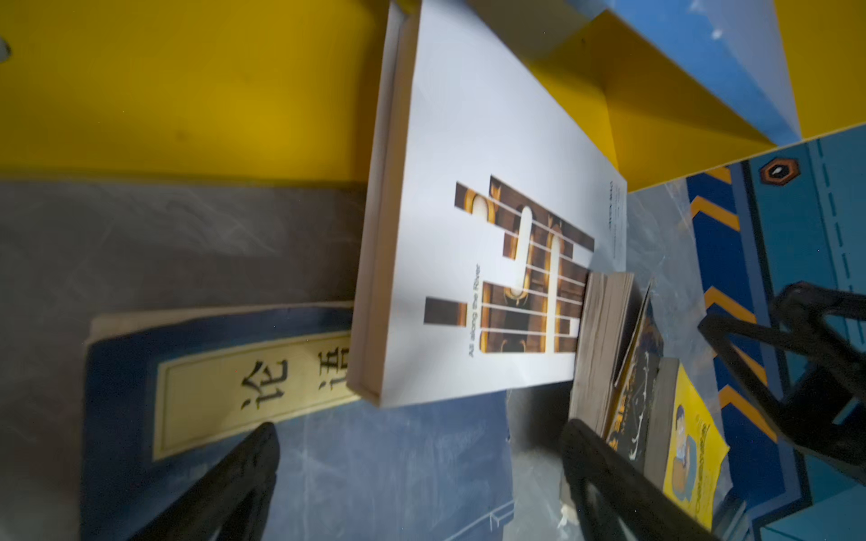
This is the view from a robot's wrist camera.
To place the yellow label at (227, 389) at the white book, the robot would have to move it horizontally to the right in the image.
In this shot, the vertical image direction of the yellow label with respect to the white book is down.
